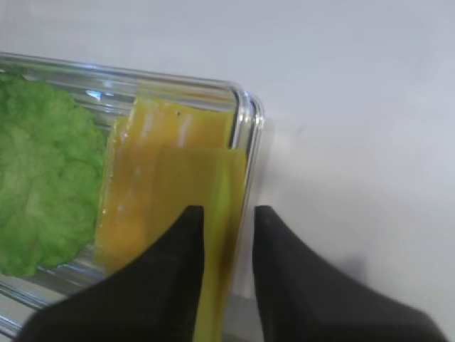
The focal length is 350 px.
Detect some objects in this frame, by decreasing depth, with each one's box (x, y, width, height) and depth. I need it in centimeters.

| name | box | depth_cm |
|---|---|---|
| clear plastic container | [0, 53, 263, 285] | 21.1 |
| green lettuce | [0, 73, 105, 203] | 20.9 |

